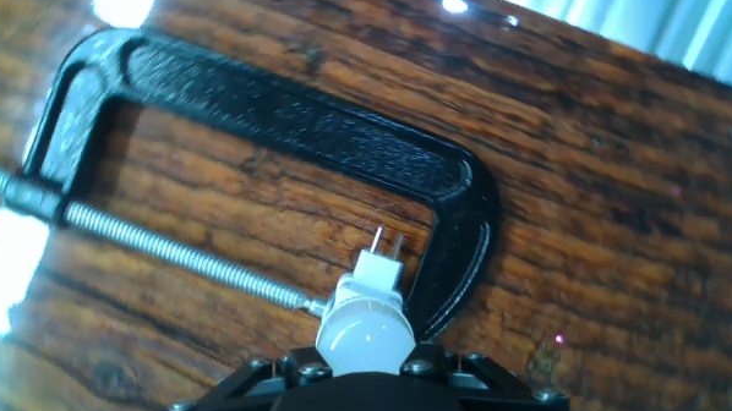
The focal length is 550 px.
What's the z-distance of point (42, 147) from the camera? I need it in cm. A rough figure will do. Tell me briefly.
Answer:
Estimated at 35 centimetres.
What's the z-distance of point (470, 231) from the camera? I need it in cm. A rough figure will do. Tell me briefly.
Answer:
Estimated at 34 centimetres.
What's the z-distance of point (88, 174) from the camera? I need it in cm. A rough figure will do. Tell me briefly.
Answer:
Estimated at 36 centimetres.
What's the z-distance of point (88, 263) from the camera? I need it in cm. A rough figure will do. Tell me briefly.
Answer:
Estimated at 37 centimetres.
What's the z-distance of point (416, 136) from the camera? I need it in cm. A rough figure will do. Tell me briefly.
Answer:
Estimated at 34 centimetres.
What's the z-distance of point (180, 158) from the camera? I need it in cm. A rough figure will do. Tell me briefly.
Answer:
Estimated at 37 centimetres.
